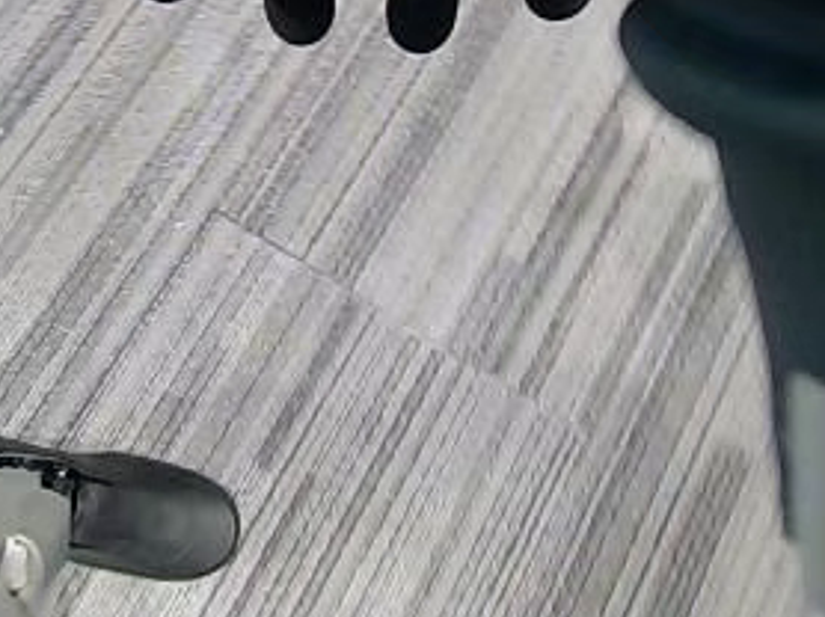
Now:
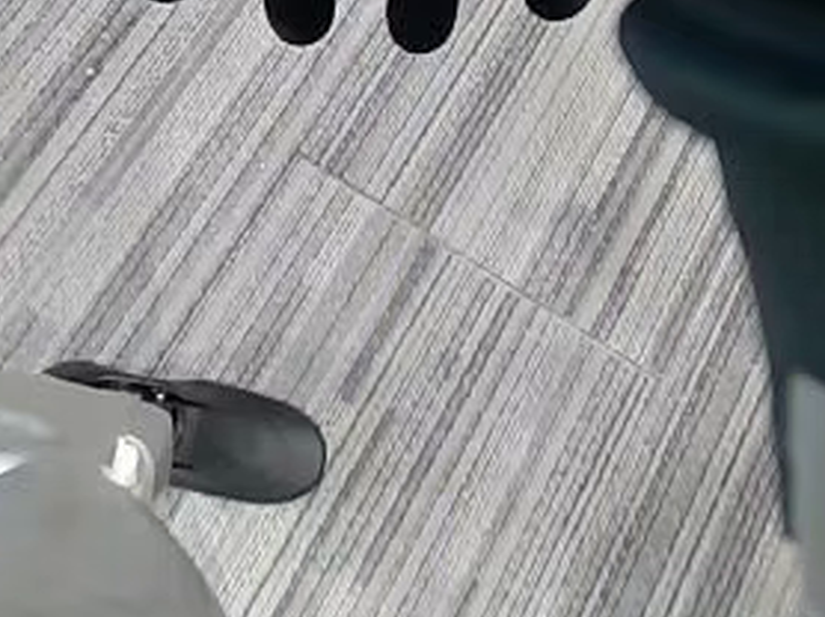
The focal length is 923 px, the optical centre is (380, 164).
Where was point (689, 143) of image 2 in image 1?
[625, 188]
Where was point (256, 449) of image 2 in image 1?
[164, 525]
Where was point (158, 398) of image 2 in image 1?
[59, 477]
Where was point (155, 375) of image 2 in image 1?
[62, 447]
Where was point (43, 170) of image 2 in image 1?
out of view
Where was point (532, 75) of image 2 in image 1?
[460, 125]
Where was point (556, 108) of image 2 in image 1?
[483, 157]
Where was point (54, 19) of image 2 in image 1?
out of view
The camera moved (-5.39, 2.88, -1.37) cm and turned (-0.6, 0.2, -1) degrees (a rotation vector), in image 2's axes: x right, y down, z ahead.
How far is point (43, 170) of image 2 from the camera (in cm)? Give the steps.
Match in image 1: out of view, so can't triangulate
Depth ≈ 58.5 cm
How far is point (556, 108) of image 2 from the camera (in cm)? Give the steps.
Match in image 1: (483, 157)
Lens distortion: small
Corrected for the turn = (483, 157) rotated by (0.6, -0.2, 1) degrees = (480, 149)
Disparity in x = 480 − 556 = -76 px
Pixels from centre = 480 − 380 = 100 px
Depth = (focal length × move right − pixels from centre × move ahead) / disparity = (923 × (-5.39) − 100 × (-1.37)) / (-76) = (-4974.97 − (-137)) / (-76) = -4837.97 / (-76) = 63.7 cm
